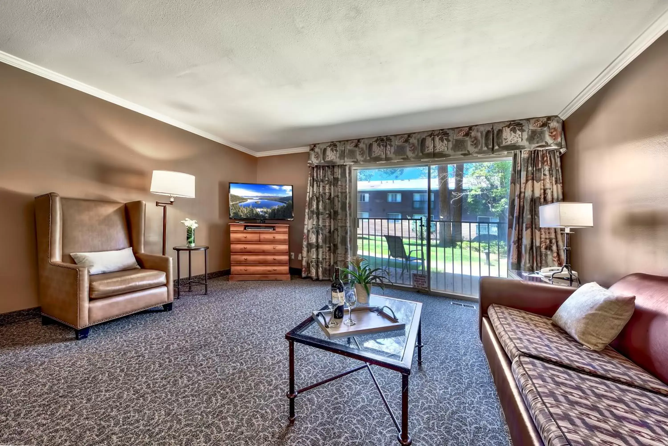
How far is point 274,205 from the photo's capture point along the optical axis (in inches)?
165

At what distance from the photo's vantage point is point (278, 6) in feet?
4.92

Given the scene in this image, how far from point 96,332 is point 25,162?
1.71 m

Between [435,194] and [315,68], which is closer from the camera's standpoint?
[315,68]

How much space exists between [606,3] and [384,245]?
320cm

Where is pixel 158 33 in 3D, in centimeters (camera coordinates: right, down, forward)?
(-127, -137, 173)

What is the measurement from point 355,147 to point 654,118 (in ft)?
9.61

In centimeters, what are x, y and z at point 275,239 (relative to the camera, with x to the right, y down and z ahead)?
(-96, 27, 396)

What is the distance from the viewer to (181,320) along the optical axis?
2.43 meters

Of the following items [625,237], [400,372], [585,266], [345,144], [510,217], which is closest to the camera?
[400,372]

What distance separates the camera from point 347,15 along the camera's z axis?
1545 millimetres

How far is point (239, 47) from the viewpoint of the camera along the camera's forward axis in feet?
6.10

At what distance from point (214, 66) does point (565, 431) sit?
3000 mm

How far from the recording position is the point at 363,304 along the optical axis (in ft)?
5.75

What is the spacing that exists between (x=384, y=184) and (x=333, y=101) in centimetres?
163

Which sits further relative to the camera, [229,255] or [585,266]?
[229,255]

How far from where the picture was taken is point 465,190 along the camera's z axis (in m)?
3.36

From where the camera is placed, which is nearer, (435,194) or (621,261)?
(621,261)

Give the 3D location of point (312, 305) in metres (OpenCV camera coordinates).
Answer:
(-0.26, 1.00, 2.88)

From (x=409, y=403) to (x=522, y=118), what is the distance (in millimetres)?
3397

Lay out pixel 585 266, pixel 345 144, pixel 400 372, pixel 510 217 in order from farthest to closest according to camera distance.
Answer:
1. pixel 345 144
2. pixel 510 217
3. pixel 585 266
4. pixel 400 372

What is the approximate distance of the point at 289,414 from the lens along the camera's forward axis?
1279 mm

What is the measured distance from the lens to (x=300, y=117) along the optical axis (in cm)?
310
